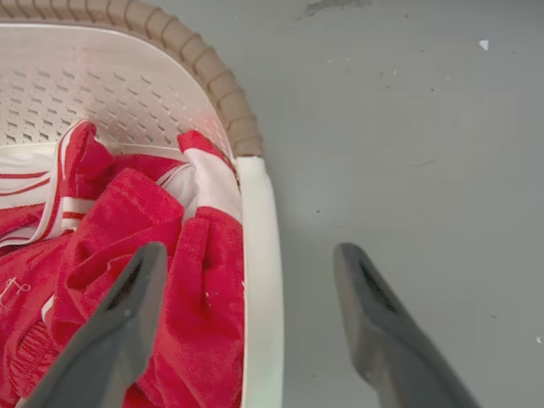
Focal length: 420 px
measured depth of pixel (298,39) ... 31.3 cm
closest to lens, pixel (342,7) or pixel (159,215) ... Pixel (159,215)
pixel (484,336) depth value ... 28.9 cm
